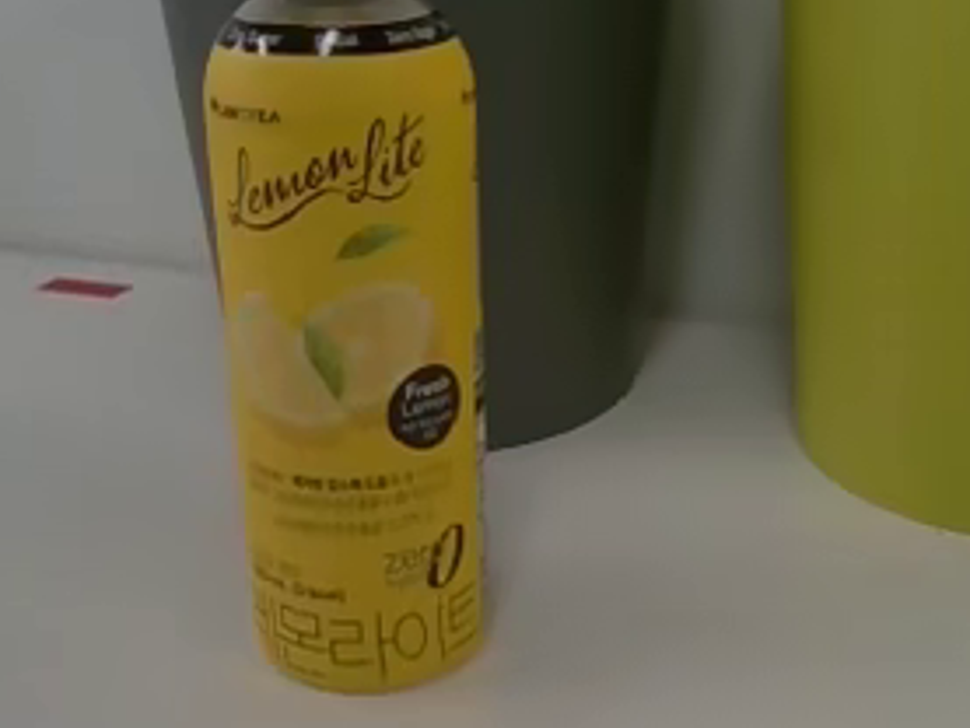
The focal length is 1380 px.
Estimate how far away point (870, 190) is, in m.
0.417
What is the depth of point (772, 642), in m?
0.381
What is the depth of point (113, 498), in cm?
46.1
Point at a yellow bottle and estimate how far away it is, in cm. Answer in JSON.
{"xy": [341, 141], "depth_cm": 29.6}
